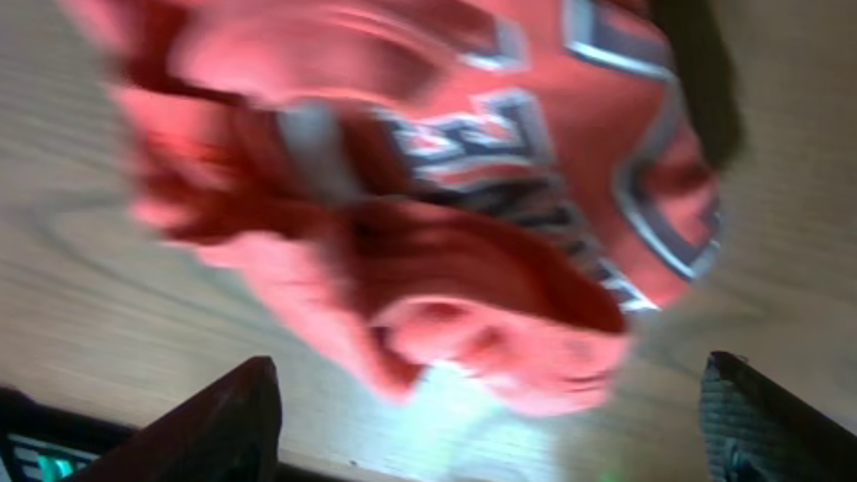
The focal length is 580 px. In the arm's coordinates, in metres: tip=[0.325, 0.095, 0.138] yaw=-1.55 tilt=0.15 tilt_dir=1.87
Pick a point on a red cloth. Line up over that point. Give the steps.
Red cloth: at (416, 152)
Where the gripper would land: (526, 187)
Error right in the picture: about -0.031 m
Error up in the picture: about 0.010 m
Picture right, in the arm's axes = (cos(yaw), sin(yaw)) = (cos(-1.55), sin(-1.55)) = (0.021, -1.000)
Picture up, in the arm's axes = (-sin(yaw), cos(yaw)) = (1.000, 0.021)
Move = error right * picture right + error up * picture up = -0.031 * (0.021, -1.000) + 0.010 * (1.000, 0.021) = (0.009, 0.031) m
Goal = tip + move = (0.325, 0.095) + (0.009, 0.031) = (0.334, 0.126) m
Length of the move = sqrt(0.009^2 + 0.031^2) = 0.032 m
Lined up to begin with (within 0.02 m)? 0.032 >= 0.02, so no
